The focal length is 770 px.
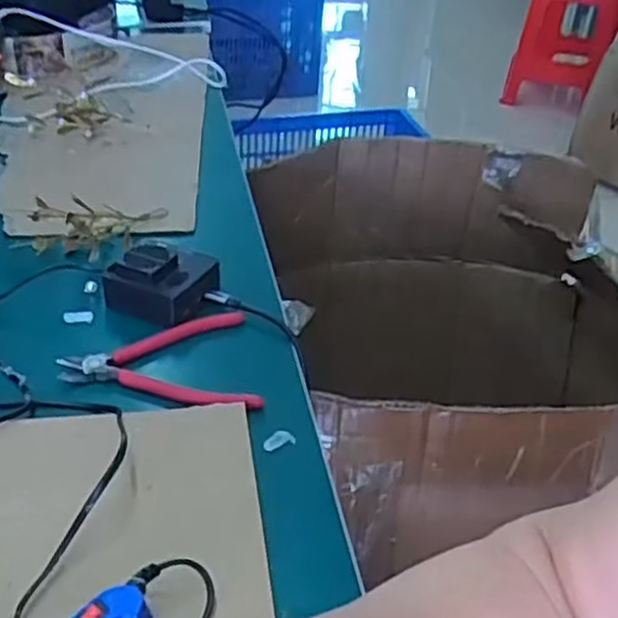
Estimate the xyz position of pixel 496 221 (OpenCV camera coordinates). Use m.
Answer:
(0.254, -0.118, 1.089)

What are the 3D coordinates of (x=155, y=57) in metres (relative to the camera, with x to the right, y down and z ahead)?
(-0.243, -0.394, 1.212)

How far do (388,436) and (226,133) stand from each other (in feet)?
2.317

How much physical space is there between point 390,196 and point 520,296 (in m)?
0.251

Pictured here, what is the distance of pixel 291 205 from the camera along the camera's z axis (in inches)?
41.47

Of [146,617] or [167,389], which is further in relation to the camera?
[167,389]

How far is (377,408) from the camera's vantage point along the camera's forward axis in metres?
0.590

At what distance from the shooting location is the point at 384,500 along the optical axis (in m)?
0.610

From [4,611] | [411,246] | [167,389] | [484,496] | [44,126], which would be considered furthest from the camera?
[411,246]

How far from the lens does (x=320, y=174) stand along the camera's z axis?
1.022 m

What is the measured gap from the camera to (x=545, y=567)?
0.358m

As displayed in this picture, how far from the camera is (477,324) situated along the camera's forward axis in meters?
1.201

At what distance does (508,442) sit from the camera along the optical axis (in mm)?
599

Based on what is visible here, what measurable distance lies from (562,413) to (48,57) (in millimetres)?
947

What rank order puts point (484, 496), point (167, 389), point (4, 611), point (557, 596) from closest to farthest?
1. point (557, 596)
2. point (4, 611)
3. point (167, 389)
4. point (484, 496)

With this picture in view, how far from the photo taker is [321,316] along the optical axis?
121.0 cm

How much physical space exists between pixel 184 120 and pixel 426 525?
60.7cm

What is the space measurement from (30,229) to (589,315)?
75.8 cm

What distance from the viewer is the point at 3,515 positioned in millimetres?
446

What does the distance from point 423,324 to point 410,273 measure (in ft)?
0.314

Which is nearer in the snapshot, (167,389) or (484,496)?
(167,389)

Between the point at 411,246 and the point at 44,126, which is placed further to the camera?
the point at 411,246

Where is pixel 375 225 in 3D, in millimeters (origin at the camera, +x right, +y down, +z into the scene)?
(91, -117, 1107)
